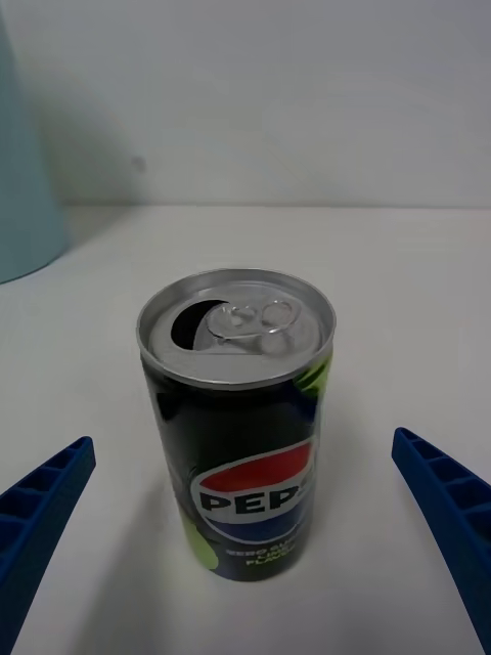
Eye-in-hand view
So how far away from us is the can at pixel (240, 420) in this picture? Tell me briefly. Depth: 9.3 centimetres.
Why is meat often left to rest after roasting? Resting helps the meat keep its juices when it is cut.
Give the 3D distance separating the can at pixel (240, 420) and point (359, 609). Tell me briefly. Around 9.8 centimetres, point to point.
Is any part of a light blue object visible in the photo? Yes, part of a light blue object shows at the left edge.
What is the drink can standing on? A white surface
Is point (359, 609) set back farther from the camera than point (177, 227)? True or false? False
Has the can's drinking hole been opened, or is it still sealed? The can's drinking hole has been opened.
